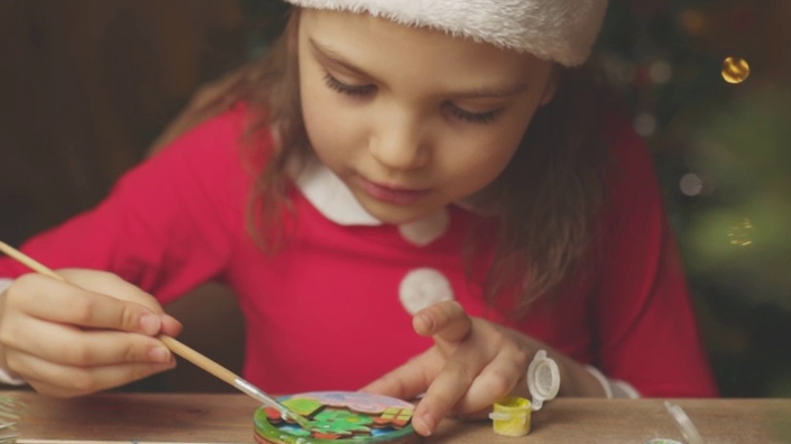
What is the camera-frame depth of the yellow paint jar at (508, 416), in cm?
89.0
